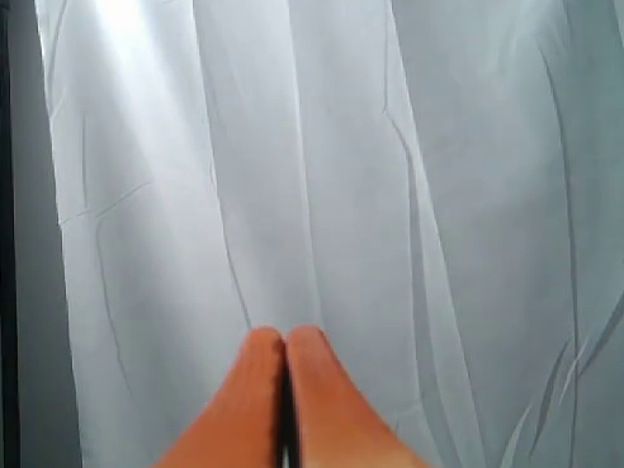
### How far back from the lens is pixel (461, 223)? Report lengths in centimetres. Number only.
71.1

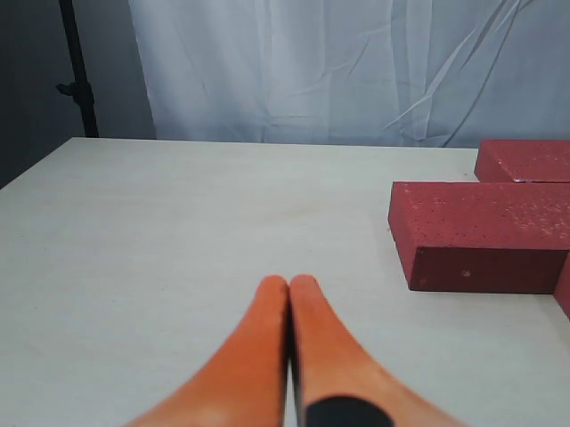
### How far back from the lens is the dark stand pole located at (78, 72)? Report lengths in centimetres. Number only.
70.9

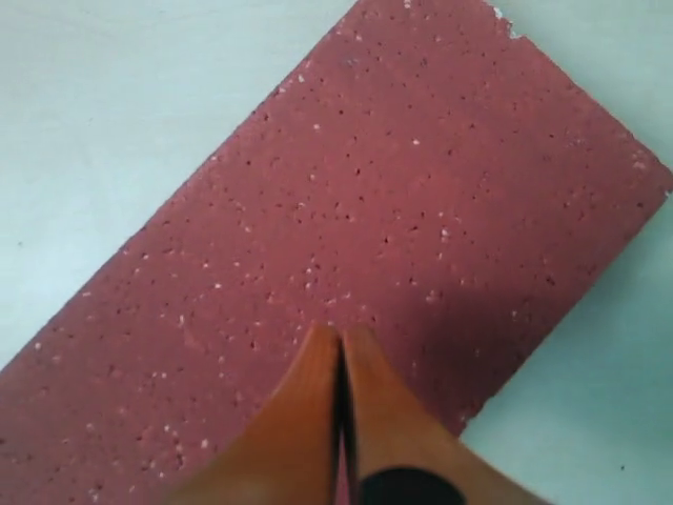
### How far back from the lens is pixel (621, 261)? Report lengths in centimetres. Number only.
22.7

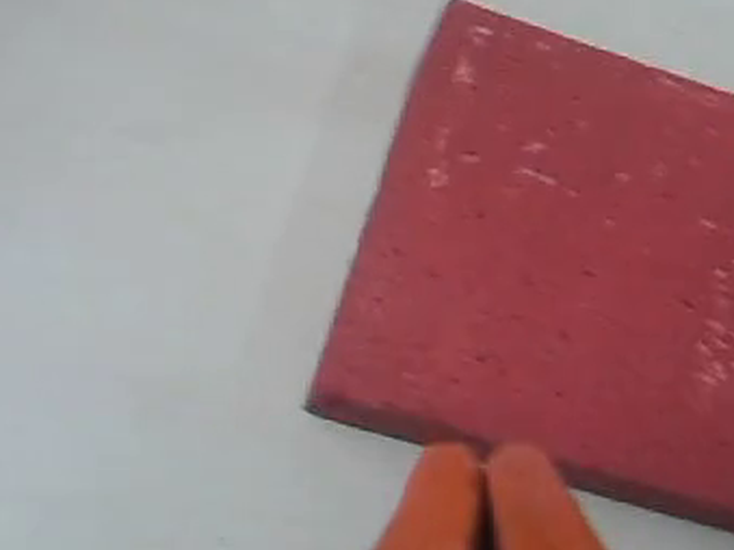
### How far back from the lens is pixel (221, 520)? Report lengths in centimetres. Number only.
30.7

